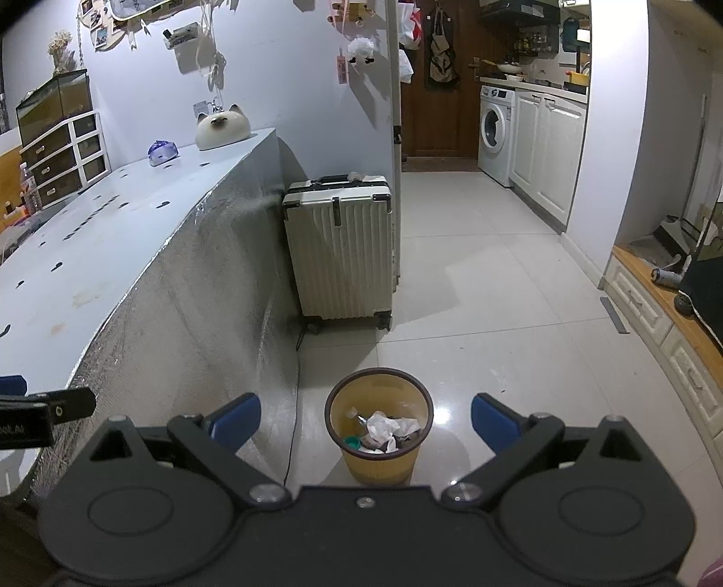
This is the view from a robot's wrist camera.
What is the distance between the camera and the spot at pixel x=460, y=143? about 2.94 meters
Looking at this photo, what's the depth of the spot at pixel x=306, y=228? about 1.03 meters
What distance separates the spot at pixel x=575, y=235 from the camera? about 1.62 meters
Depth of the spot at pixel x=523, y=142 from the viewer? about 2.03 meters
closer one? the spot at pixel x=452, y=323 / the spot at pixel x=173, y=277 the spot at pixel x=173, y=277
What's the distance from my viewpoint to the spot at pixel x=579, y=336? about 1.21 meters
